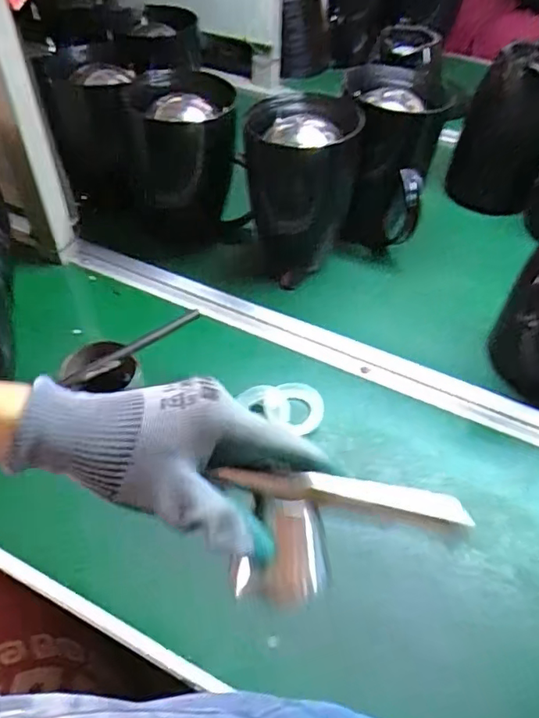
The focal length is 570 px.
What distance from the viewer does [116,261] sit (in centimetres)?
73.3

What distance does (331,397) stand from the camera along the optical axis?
1.965 feet

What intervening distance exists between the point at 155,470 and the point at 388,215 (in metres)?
0.542

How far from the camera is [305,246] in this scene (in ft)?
2.290

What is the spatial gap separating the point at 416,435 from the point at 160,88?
0.504 meters

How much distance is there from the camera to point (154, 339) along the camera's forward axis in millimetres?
572

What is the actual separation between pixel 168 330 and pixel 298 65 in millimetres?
796

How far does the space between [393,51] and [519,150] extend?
0.711 ft

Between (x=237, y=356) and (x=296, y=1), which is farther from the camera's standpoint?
(x=296, y=1)

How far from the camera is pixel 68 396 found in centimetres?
32.8

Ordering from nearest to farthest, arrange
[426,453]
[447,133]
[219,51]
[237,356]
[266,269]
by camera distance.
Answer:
1. [426,453]
2. [237,356]
3. [266,269]
4. [447,133]
5. [219,51]

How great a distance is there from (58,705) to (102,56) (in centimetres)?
78.2

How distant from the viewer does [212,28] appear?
1000mm

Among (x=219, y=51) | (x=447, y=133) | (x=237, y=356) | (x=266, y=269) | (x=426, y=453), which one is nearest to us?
(x=426, y=453)

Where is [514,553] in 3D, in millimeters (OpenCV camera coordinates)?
(211, 168, 496)

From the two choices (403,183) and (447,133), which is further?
(447,133)

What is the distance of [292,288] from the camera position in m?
0.722

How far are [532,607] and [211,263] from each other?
0.527 metres

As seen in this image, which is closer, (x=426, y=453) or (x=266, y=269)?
(x=426, y=453)

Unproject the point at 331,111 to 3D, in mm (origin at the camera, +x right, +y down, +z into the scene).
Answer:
(73, -292, 676)

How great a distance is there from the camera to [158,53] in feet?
2.790

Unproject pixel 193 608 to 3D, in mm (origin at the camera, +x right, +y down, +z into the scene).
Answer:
(-64, 210, 484)

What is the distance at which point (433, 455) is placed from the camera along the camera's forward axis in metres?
0.559
